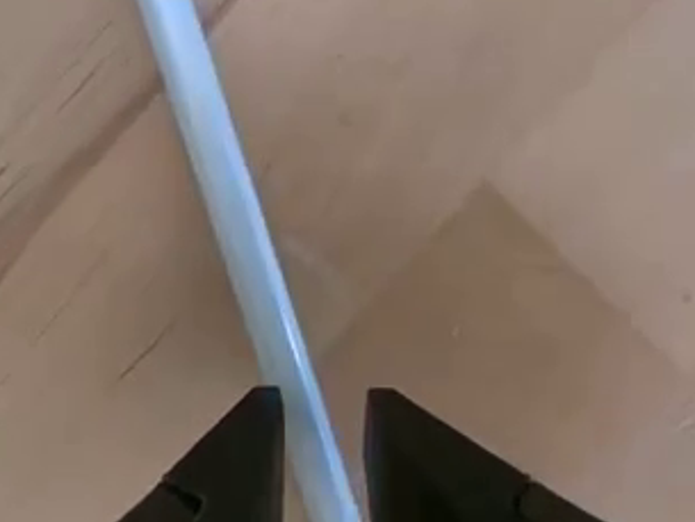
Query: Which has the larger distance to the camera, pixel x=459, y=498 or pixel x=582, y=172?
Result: Of the pair pixel x=459, y=498 and pixel x=582, y=172, the one farther out is pixel x=582, y=172.
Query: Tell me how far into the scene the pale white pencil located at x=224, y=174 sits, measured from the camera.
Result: The pale white pencil located at x=224, y=174 has a depth from the camera of 11.4 cm.
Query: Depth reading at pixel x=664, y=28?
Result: In this image, the depth of pixel x=664, y=28 is roughly 12.1 cm.
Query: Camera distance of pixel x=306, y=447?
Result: Measured from the camera, pixel x=306, y=447 is 11.8 cm away.
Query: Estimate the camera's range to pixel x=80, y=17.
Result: From the lens, pixel x=80, y=17 is about 10.9 cm away.
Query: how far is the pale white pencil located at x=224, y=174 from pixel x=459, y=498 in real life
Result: Taking depth into account, pixel x=459, y=498 and the pale white pencil located at x=224, y=174 are 6.3 cm apart.
